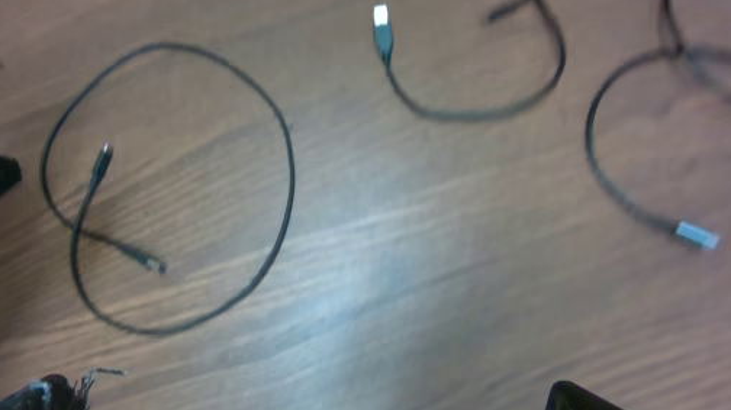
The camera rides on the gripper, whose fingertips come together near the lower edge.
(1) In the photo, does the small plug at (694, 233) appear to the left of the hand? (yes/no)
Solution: no
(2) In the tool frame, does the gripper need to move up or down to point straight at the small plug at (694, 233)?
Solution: Go down.
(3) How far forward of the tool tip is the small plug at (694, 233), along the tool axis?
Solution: Around 26.8 cm to go.
